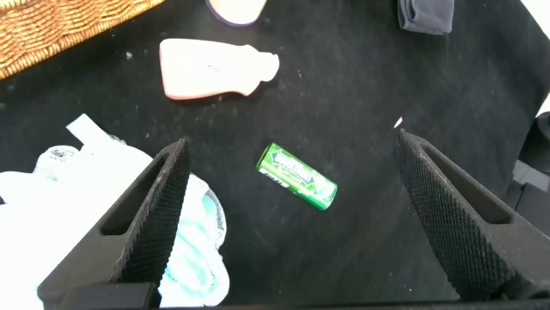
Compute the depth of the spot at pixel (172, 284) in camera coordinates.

144 mm

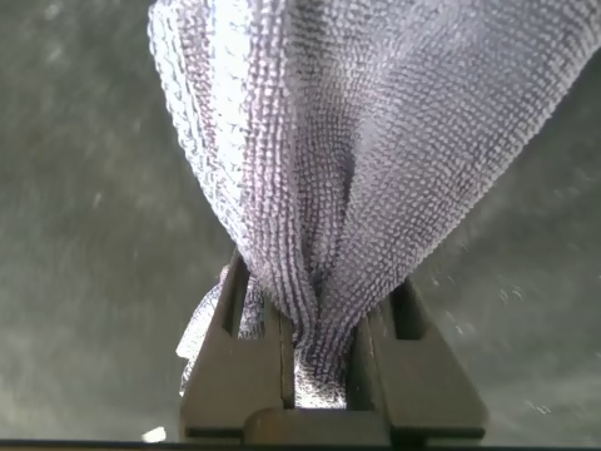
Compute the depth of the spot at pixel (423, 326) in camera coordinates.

90 mm

